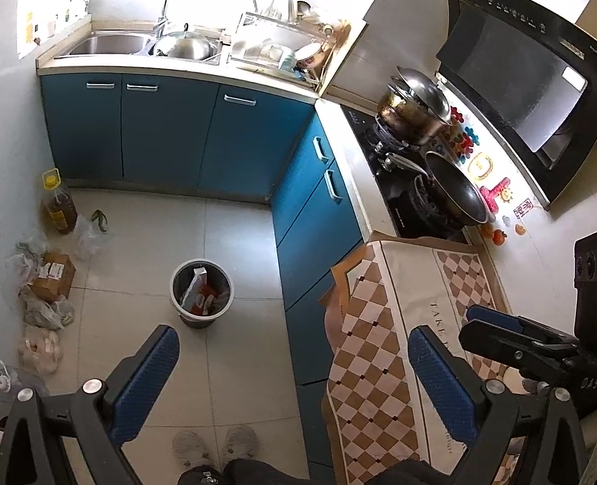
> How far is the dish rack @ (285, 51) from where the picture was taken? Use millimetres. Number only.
881
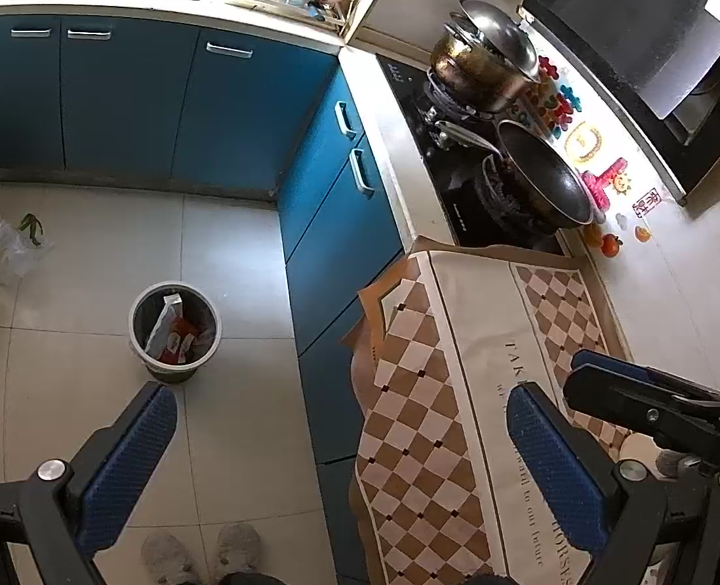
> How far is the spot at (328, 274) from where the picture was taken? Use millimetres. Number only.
994
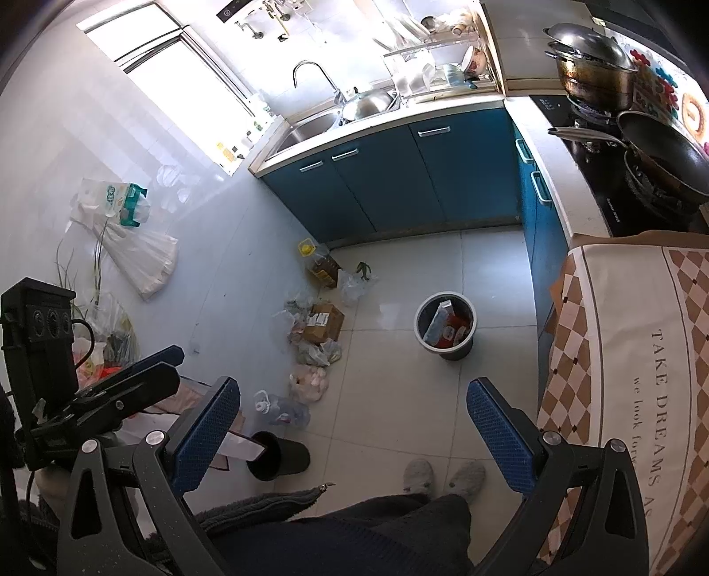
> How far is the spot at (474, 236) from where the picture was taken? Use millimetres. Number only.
1349
